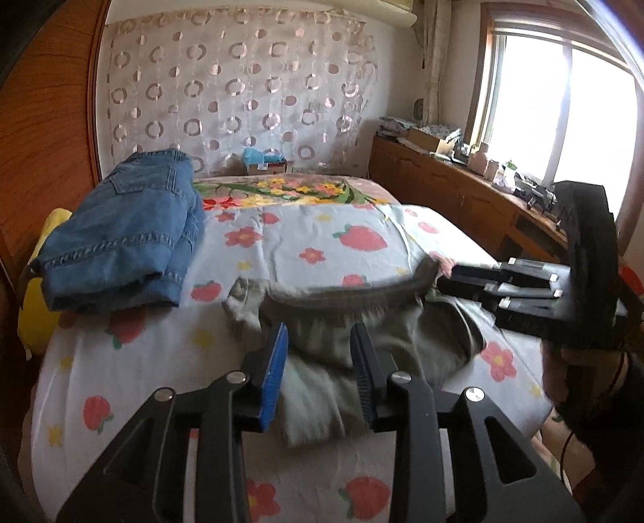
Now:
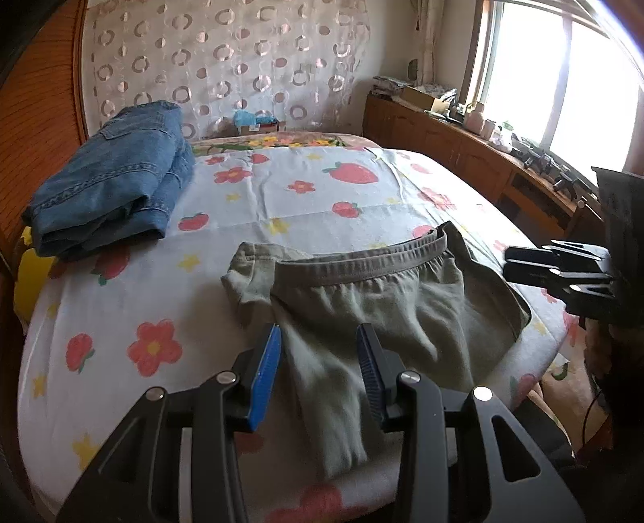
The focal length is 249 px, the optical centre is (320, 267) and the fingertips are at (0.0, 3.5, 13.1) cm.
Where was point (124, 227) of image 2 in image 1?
[138, 295]
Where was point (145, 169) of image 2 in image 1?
[158, 241]
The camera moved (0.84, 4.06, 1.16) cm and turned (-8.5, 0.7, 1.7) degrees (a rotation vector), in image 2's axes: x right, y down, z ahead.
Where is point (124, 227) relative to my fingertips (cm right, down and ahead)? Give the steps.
Match in image 1: (138, 295)
Lens distortion: too large to triangulate
Depth by eye ≈ 16.9 cm
Right of the camera ≈ -17.6 cm
Down from the camera ≈ -3.6 cm
Offset = (right, down, depth) - fingertips = (-17.6, -3.6, 16.9) - (0.0, 3.5, 13.1) = (-17.6, -7.1, 3.8) cm
Would the fingertips close on that exact spot? no
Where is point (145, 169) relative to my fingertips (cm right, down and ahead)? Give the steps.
Match in image 1: (158, 241)
Lens distortion: too large to triangulate
Depth by eye ≈ 16.8 cm
Right of the camera ≈ -15.6 cm
Down from the camera ≈ -8.8 cm
Offset = (right, down, depth) - fingertips = (-15.6, -8.8, 16.8) - (0.0, 3.5, 13.1) = (-15.6, -12.3, 3.7) cm
Would the fingertips close on that exact spot? no
